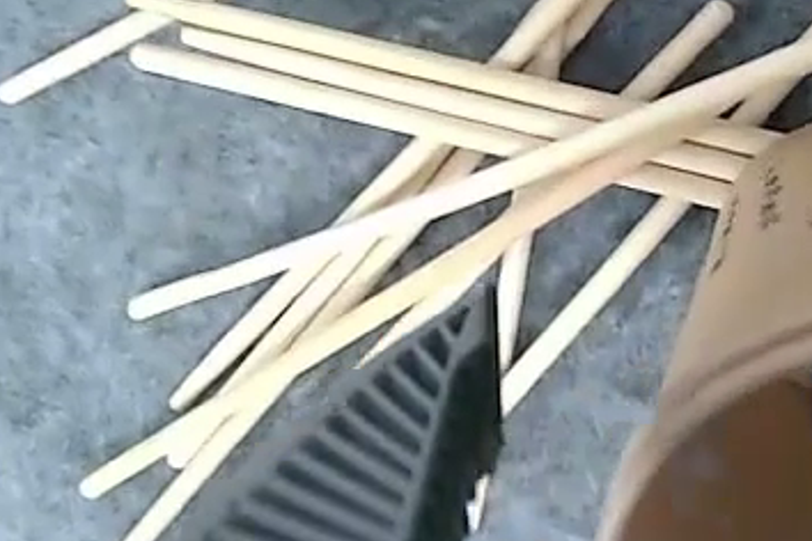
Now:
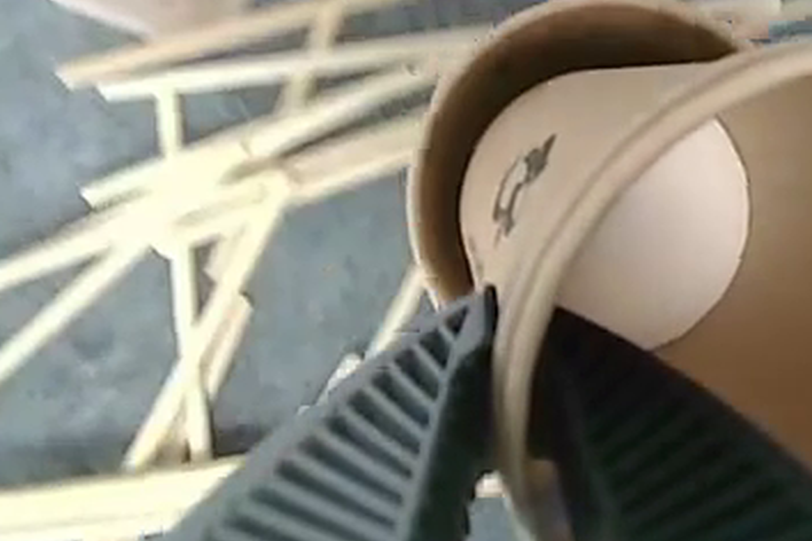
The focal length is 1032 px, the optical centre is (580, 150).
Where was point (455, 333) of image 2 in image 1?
on the gripper
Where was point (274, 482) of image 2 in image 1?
on the gripper
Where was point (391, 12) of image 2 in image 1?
out of view
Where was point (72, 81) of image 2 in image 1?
out of view
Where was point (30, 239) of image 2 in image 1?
out of view
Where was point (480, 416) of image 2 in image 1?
on the gripper
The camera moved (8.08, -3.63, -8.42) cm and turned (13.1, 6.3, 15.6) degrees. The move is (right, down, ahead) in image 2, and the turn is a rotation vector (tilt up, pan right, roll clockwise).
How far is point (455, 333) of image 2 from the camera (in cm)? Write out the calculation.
Same point in image 1: it moves with the camera, so can't triangulate
Depth ≈ 12.2 cm
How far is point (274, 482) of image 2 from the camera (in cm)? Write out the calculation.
Same point in image 1: it moves with the camera, so can't triangulate
Depth ≈ 9.6 cm
